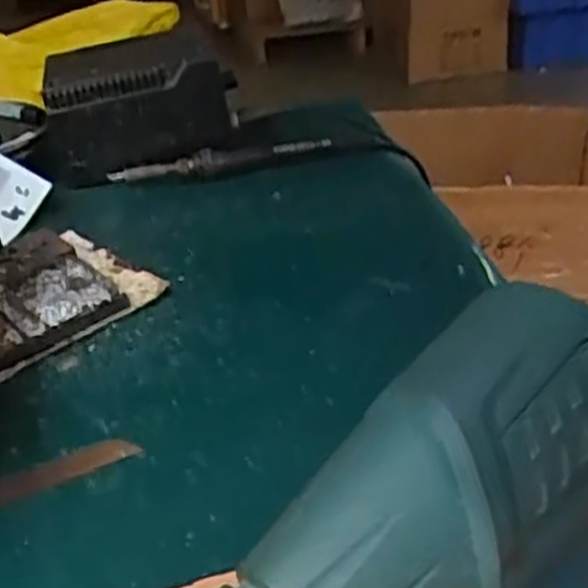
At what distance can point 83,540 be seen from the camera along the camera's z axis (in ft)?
1.235

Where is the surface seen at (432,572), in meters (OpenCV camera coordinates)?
(0.022, 0.045, 0.141)

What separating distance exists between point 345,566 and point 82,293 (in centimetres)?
42.4

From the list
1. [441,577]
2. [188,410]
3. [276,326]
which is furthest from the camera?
[276,326]

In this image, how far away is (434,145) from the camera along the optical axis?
59.49 inches

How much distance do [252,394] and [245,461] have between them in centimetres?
4.7

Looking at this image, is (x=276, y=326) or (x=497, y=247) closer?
(x=276, y=326)

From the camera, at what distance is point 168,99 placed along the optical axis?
2.262 ft

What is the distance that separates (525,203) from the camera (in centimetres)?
127.3

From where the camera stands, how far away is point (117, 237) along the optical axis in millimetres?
620

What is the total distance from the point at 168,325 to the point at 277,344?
0.225 ft

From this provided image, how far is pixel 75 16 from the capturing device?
1224 mm

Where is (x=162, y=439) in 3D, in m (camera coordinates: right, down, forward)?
(-0.066, 0.072, 0.429)

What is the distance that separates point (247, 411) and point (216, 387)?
0.026 m

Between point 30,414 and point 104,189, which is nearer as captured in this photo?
point 30,414

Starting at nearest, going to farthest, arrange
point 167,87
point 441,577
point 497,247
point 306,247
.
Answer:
point 441,577, point 306,247, point 167,87, point 497,247

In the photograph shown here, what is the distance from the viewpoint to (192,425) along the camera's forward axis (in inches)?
17.10

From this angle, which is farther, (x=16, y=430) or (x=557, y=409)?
(x=16, y=430)

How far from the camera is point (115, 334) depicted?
51.5 cm

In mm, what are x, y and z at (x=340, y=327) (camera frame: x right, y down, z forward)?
(27, 20, 516)

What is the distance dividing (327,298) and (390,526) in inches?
16.10

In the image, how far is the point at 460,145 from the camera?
152.7cm
